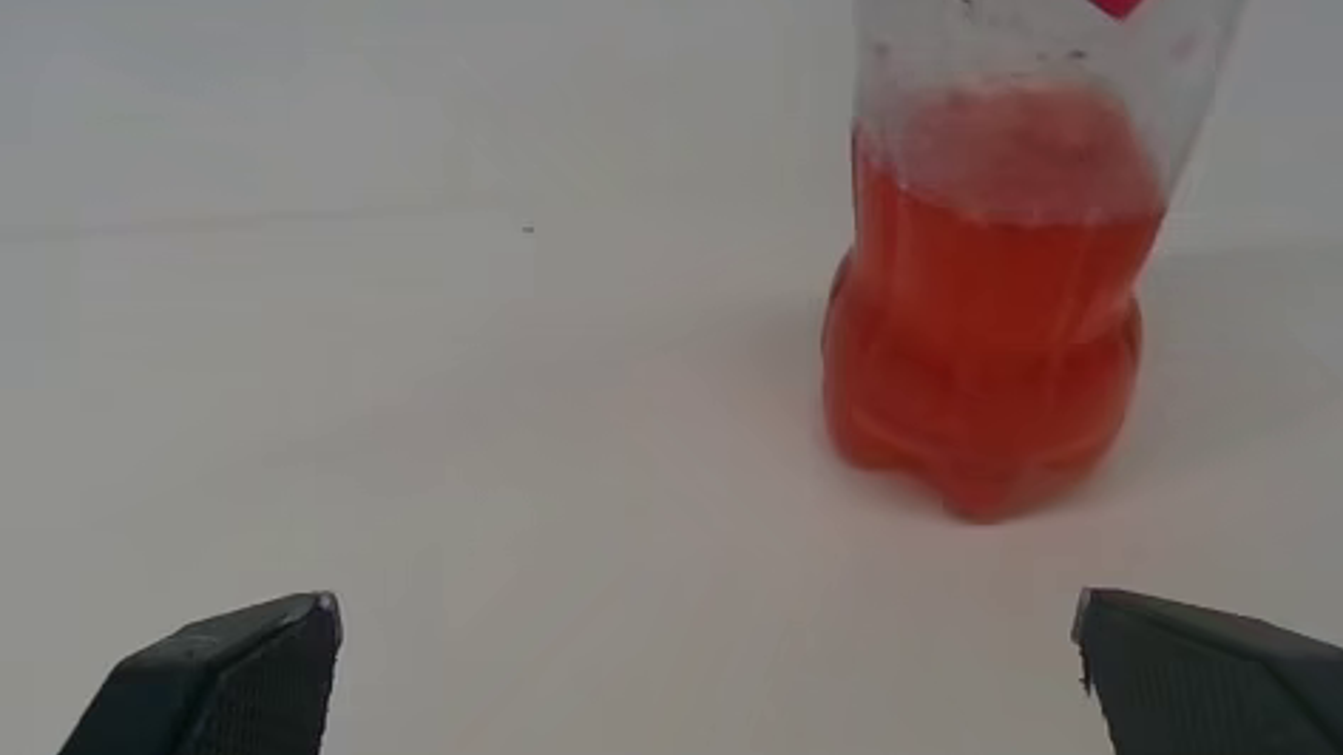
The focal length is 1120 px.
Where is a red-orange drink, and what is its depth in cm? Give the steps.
Position in the image: (980, 313)
Endpoints: (839, 275), (1140, 319)
Apparent size = √((1140 − 839)² + (319 − 275)²) = 304 px
True size ≈ 5.7 cm
Depth = focal length × true size / apparent size = 1120 × 5.7 / 304 = 21.0 cm
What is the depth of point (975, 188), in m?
0.185
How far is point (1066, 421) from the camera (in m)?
0.212
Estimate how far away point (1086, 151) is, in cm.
17.8
